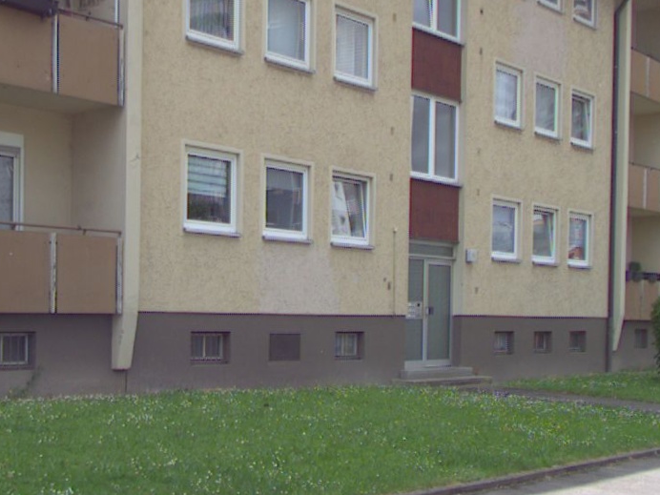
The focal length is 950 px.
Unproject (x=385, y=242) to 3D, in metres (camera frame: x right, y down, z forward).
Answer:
(0.93, -0.06, 17.85)

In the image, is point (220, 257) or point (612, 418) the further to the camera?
point (220, 257)

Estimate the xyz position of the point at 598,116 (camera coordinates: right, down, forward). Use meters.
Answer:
(6.15, -2.93, 24.92)

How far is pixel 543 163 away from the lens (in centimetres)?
2261

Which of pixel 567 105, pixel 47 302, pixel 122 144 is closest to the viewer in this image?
pixel 47 302

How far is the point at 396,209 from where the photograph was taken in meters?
18.2

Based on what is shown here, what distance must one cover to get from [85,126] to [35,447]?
6.92 metres

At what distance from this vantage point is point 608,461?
10.0 metres

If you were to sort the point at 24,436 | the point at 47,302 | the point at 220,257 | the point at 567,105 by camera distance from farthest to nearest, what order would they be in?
the point at 567,105
the point at 220,257
the point at 47,302
the point at 24,436

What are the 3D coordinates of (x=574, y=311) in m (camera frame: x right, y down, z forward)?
(5.42, 1.47, 23.58)

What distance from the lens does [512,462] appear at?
8.88 m

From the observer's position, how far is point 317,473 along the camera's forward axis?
759 centimetres

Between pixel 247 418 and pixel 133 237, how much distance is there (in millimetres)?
3818

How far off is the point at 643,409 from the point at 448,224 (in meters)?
5.95

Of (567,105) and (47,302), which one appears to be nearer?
(47,302)

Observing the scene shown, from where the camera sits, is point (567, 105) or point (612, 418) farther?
point (567, 105)

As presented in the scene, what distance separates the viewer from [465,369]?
19.6m

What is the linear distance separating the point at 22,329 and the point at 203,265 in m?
3.31

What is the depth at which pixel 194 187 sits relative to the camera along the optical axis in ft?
46.9

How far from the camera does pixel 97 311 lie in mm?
12537

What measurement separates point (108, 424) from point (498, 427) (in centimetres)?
458

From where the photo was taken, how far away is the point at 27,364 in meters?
11.7

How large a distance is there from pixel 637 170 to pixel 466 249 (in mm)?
7800
